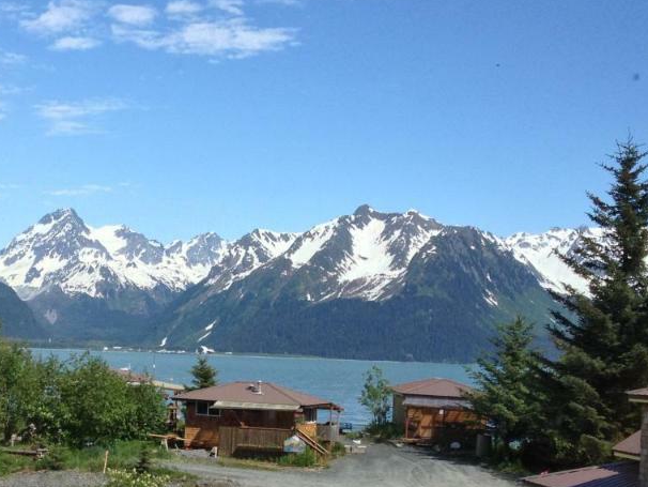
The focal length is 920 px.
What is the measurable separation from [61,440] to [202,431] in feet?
26.9

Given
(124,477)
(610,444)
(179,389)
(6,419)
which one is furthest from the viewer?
(179,389)

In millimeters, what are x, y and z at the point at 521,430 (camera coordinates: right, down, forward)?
(10958, 10564, 52856)

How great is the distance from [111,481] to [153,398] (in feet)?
90.6

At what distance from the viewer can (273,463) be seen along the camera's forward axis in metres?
48.4

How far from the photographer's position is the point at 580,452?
41.0 m

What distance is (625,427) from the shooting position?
135 feet

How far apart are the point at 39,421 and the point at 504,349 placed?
96.1ft

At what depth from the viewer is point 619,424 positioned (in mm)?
41216

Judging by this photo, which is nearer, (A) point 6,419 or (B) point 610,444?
(B) point 610,444

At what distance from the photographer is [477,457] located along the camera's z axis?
54.8 meters

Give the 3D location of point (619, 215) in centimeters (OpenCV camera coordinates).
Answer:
(1307, -110, 4385)

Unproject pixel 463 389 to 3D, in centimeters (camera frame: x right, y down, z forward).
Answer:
(974, 1034, 6628)

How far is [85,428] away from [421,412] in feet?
84.9

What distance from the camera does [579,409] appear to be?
4040 cm

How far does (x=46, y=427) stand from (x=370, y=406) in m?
31.6

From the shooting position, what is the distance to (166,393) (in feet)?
204

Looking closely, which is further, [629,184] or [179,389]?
[179,389]

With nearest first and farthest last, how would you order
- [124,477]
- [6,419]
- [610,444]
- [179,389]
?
[124,477]
[610,444]
[6,419]
[179,389]

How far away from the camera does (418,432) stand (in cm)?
6504

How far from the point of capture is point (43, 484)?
4074 cm

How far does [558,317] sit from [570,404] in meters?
4.28

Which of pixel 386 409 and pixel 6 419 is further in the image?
pixel 386 409
